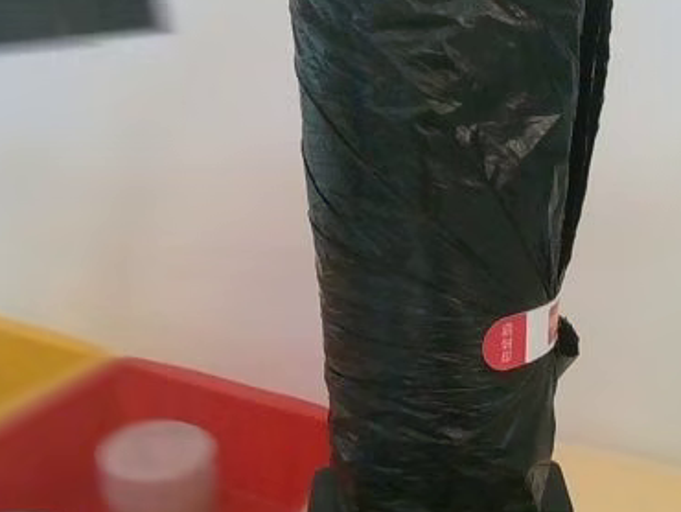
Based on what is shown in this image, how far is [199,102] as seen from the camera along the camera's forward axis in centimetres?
42.7

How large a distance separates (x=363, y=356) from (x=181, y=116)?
33.6cm

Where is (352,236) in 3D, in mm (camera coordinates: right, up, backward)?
(2, 3, -119)

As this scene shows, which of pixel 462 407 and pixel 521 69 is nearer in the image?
pixel 521 69

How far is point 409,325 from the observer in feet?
0.40

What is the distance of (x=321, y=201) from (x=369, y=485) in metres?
0.06

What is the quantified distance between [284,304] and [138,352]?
4.96 inches

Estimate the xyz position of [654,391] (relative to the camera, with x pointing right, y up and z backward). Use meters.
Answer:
(0.162, -0.069, -0.358)

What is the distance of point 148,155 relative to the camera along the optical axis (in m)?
0.46

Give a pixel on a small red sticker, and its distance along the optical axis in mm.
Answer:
(518, 337), 123 mm

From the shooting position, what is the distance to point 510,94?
104 millimetres

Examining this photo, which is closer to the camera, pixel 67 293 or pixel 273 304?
pixel 273 304

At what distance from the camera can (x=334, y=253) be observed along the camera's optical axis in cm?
12.5

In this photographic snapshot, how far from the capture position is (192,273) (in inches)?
18.48

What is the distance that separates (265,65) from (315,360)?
6.82 inches

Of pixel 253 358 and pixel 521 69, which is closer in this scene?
pixel 521 69

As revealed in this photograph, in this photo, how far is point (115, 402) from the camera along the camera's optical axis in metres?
0.41

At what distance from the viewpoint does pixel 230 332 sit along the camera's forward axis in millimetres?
468
